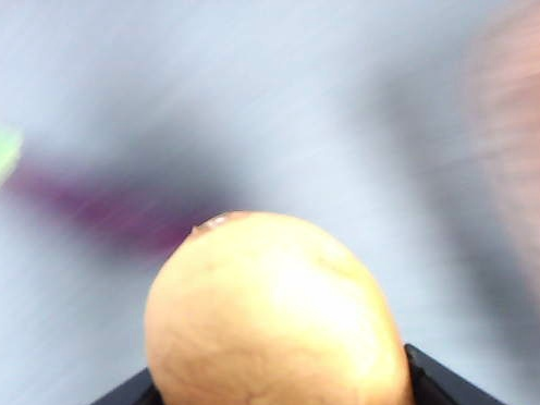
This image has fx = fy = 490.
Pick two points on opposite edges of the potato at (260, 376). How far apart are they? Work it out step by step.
Physical span ≈ 5.1 cm
Edge pixels: (160, 392), (403, 354)
Apparent span = √((403 - 160)² + (392 - 354)²) = 246 px
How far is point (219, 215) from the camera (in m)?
0.362
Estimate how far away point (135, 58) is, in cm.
37.8
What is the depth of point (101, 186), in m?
0.349
